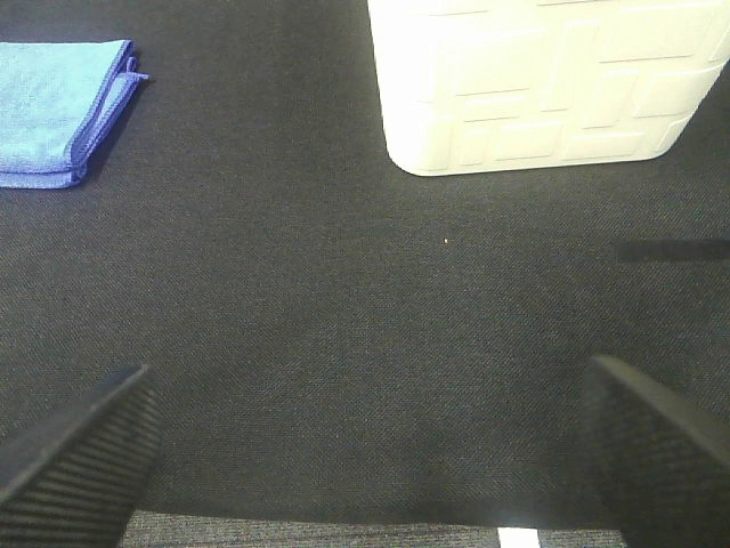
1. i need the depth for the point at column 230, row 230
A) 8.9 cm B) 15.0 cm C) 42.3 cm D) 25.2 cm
C
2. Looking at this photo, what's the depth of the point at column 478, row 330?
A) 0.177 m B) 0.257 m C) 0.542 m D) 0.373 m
D
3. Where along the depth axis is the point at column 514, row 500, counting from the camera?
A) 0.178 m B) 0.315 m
B
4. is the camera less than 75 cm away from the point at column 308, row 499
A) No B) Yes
B
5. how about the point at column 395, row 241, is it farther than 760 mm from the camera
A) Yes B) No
B
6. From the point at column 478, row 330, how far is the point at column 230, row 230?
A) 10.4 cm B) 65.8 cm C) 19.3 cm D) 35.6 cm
C
